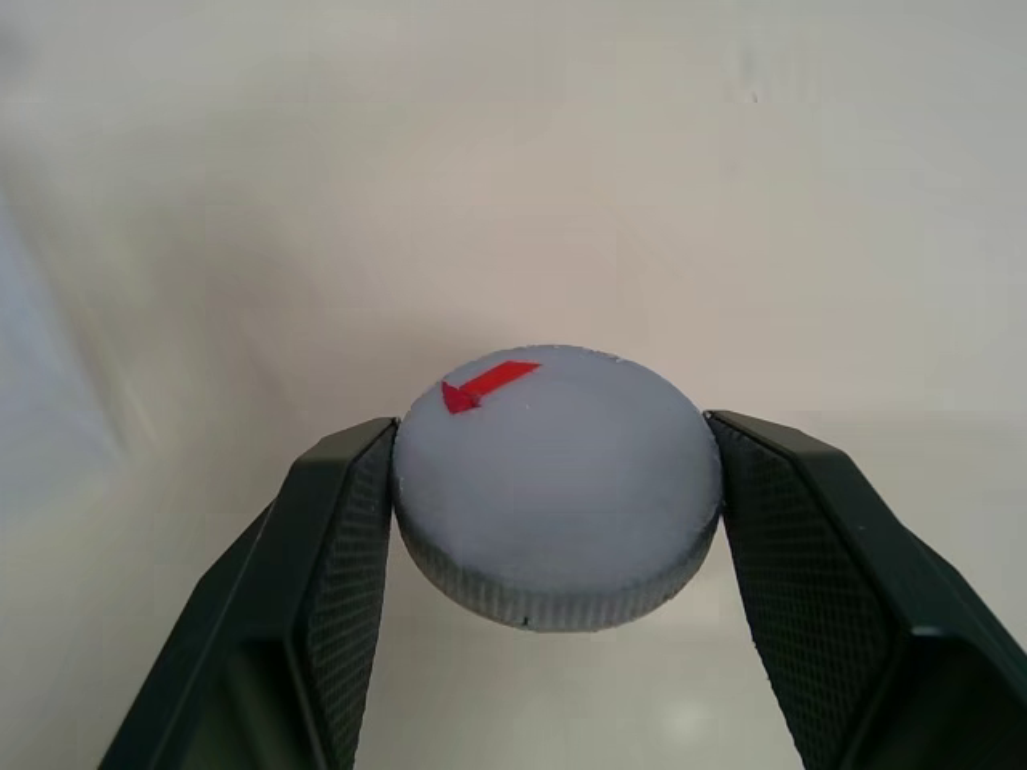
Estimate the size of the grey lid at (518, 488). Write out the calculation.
True size ≈ 4.6 cm
Endpoints: (393, 488), (722, 488)
Apparent size = 722 − 393 = 329 px
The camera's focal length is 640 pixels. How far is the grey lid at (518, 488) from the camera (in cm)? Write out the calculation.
Depth = focal length × true size ÷ apparent size = 640 × 4.6 ÷ 329 = 8.9 cm
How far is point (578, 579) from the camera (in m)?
0.08
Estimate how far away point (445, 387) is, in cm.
10.1
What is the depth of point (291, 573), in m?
0.06
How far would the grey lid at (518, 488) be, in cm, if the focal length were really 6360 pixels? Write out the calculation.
Depth = focal length × true size ÷ apparent size = 6360 × 4.6 ÷ 329 = 88.9 cm
